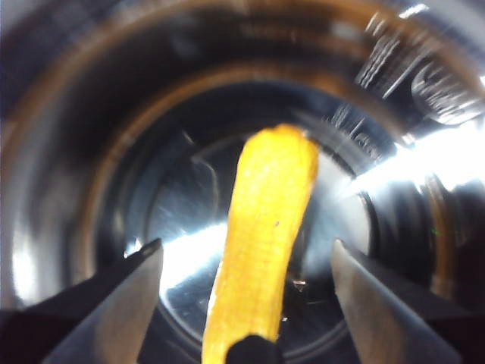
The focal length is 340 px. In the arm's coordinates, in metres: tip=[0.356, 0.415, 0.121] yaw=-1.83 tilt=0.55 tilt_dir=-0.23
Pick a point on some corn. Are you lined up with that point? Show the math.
Corn: at (264, 242)
Going straight down, the gripper lands at: (248, 246)
Gap right in the image ≈ 0.008 m
Gap up in the image ≈ 0.002 m
Image right, in the arm's axes = (cos(yaw), sin(yaw)) = (cos(-1.83), sin(-1.83)) = (-0.256, -0.967)
Image up, in the arm's axes = (-sin(yaw), cos(yaw)) = (0.967, -0.256)
Move = gap right × image right + gap up × image up = 0.008 × (-0.256, -0.967) + 0.002 × (0.967, -0.256) = (0.000, -0.008) m
Goal = tip + move = (0.356, 0.415) + (0.000, -0.008) = (0.356, 0.407) m
Distance to move = √(0.000² + (-0.008)²) = 0.008 m
Lined up (within 0.02 m)? 0.008 < 0.02, so yes
